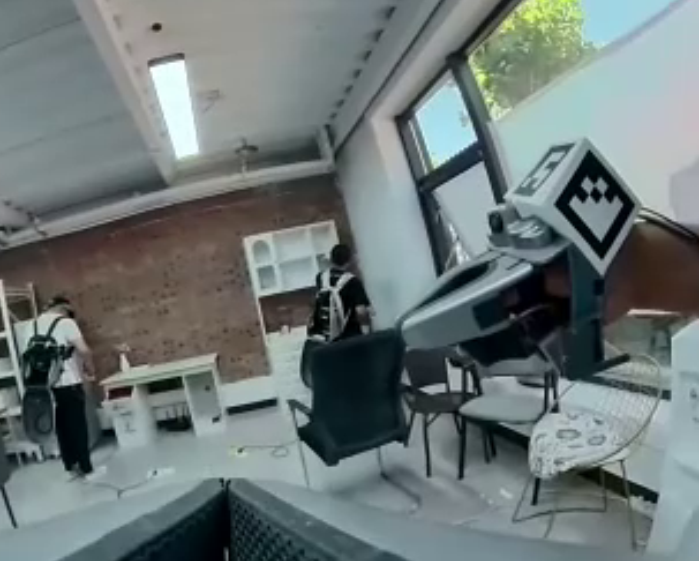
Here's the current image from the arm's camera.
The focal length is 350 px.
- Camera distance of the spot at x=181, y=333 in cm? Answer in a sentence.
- The depth is 522 centimeters.
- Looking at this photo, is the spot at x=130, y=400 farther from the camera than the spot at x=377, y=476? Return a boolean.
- true
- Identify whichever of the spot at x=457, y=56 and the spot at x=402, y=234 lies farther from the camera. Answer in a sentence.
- I'd go with the spot at x=402, y=234.
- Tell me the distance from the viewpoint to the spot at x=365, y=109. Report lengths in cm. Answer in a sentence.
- That's 470 centimeters.
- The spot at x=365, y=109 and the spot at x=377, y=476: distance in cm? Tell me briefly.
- roughly 440 centimeters
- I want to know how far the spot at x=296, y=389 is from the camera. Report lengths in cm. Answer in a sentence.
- I'd estimate 534 centimeters.
